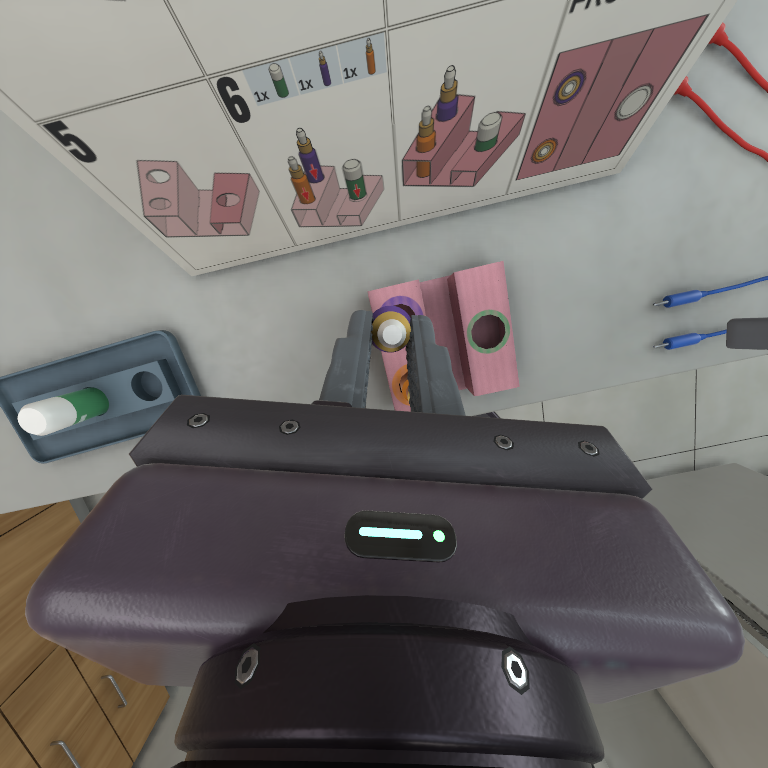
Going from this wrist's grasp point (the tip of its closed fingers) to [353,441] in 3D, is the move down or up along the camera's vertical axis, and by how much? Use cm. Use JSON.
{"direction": "down", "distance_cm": 4.1}

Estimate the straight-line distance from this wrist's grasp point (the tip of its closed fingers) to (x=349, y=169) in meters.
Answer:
0.156

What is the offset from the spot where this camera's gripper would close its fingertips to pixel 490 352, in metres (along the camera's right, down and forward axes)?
(0.099, -0.002, 0.137)

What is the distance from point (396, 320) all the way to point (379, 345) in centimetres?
2.0

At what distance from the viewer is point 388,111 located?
20.3cm

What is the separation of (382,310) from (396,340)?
0.040 meters

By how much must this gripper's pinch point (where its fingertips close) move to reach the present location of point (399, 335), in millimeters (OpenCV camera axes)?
(3, 8, -33)

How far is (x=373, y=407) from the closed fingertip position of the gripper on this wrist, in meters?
0.192

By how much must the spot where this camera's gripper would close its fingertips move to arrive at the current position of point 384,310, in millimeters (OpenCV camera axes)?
(-3, -11, 1)

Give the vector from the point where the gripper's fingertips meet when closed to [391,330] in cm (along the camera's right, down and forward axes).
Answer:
(0.0, 0.6, -3.3)

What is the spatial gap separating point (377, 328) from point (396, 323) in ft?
0.064

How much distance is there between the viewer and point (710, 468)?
4.224 feet

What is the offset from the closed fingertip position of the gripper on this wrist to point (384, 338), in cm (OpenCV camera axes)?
(-0.3, 0.9, -3.3)

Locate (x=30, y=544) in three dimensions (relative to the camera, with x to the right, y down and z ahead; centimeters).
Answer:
(-123.2, 56.0, 108.1)

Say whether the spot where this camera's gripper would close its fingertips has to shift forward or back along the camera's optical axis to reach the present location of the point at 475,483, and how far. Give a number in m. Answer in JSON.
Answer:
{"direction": "back", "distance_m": 0.095}

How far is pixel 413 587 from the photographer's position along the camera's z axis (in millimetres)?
47

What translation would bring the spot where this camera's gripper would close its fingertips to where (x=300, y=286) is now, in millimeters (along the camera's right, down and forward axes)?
(-88, -71, 153)

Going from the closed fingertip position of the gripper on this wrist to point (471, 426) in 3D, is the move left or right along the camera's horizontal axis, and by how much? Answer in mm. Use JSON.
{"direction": "right", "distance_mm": 19}

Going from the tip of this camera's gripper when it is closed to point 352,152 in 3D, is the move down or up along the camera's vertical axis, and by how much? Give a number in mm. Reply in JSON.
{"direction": "up", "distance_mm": 138}

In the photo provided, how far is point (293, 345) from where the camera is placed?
1.076ft
